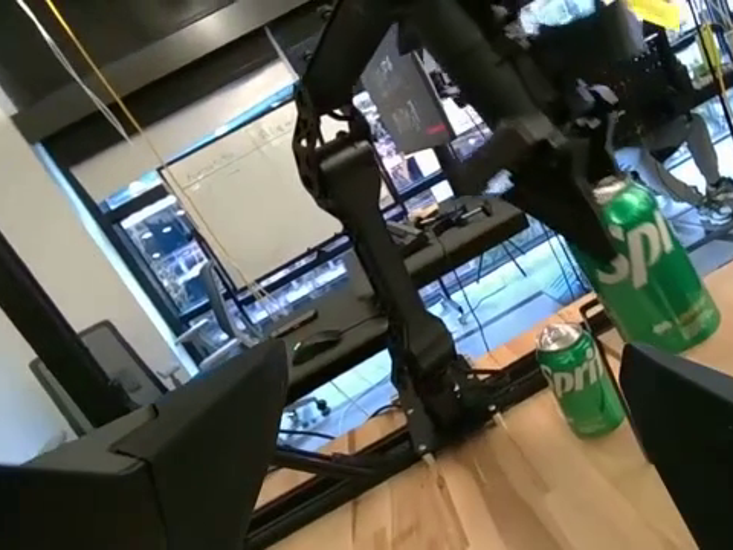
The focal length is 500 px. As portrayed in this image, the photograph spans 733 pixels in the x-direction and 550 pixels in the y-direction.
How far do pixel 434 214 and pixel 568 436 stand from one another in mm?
831

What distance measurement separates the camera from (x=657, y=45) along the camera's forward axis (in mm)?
2037

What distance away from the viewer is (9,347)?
302.6cm

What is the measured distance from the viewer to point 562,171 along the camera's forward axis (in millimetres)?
288

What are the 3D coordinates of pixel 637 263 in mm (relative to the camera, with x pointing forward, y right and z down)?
(299, 173, -7)

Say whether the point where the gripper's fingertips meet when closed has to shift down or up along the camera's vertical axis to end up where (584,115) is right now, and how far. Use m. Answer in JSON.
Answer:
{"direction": "up", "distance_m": 0.132}

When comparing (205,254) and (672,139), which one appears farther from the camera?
(205,254)

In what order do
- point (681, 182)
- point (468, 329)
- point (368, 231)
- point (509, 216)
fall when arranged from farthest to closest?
point (468, 329), point (681, 182), point (509, 216), point (368, 231)

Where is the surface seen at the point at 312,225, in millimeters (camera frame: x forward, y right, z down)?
(3420, -355, -336)

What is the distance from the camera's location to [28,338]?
599 millimetres

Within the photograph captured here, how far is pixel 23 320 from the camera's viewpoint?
595 millimetres

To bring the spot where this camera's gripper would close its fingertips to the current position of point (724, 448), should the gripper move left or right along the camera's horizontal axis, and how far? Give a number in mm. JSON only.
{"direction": "right", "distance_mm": 33}

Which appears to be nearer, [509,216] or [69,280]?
[509,216]

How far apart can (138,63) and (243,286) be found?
1.551 m

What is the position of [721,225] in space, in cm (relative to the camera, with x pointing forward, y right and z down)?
(248.1, 192.9, -27.0)

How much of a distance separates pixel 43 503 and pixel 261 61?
3.656 meters

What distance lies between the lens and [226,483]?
0.263ft

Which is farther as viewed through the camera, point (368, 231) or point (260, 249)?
point (260, 249)

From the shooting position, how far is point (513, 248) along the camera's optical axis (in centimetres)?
349.6

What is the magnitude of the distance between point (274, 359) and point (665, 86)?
253.4cm

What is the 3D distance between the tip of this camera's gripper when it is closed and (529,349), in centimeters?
70.9

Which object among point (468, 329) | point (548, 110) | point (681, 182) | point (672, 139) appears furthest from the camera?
point (468, 329)

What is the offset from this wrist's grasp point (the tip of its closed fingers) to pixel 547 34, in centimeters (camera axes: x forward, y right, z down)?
(19.3, 9.2, -17.0)

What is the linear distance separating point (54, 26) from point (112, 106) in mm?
527

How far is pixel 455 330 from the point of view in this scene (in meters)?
3.104

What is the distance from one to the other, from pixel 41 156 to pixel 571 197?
3.815 meters

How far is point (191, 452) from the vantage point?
70 mm
